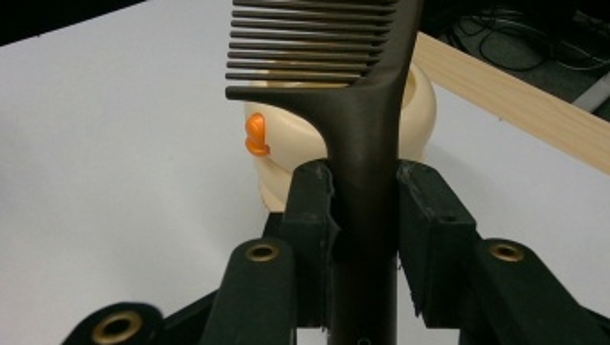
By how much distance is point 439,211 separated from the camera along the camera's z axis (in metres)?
0.075

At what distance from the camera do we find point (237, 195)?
280 mm

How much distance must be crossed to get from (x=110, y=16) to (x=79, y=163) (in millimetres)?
232

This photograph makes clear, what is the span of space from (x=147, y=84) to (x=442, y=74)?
29.3 centimetres

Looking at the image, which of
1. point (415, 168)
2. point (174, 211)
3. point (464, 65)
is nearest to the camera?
point (415, 168)

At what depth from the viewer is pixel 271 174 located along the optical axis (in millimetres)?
216

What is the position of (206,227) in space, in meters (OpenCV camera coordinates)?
(-0.065, 0.037, 0.263)

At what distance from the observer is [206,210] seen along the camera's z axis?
10.72 inches

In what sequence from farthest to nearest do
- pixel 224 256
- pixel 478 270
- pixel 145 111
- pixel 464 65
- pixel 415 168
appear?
pixel 464 65 > pixel 145 111 > pixel 224 256 > pixel 415 168 > pixel 478 270

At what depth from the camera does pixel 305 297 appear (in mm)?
76

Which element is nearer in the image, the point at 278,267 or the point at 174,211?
the point at 278,267

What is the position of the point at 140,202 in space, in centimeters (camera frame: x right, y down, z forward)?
(-11.4, 2.1, 27.9)

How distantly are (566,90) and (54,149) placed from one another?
1608 millimetres

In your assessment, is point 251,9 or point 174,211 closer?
point 251,9

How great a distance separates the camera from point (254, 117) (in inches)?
7.56

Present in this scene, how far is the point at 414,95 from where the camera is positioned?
19.2cm

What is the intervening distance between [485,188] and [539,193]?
1.50 inches

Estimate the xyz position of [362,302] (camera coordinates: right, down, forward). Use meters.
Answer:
(0.014, 0.031, 0.092)

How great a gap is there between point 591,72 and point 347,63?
70.00 inches

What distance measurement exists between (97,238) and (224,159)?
9.9cm

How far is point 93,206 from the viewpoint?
0.915ft

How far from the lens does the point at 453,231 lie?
0.233 ft

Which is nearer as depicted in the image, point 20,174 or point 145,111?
point 20,174
